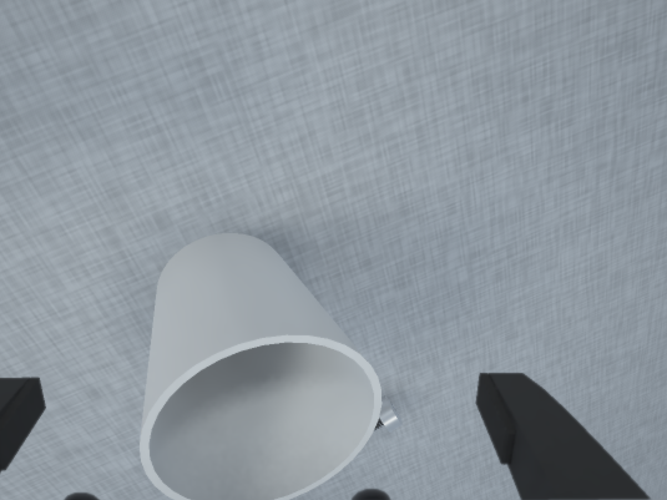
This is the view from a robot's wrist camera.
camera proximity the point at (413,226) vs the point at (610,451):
The point at (413,226).
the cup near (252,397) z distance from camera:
0.267 metres.
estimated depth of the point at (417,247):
0.303 metres.
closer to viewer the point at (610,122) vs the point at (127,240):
The point at (127,240).
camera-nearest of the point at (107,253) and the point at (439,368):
The point at (107,253).
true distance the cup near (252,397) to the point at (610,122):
0.214 metres.
